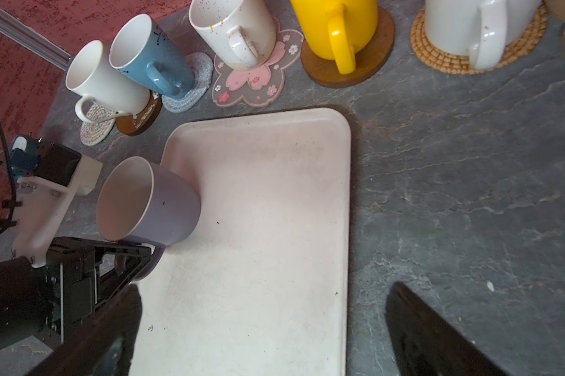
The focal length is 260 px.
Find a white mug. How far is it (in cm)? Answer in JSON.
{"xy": [234, 23], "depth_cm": 30.4}
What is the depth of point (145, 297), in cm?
33.5
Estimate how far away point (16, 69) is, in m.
0.671
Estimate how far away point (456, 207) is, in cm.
22.5
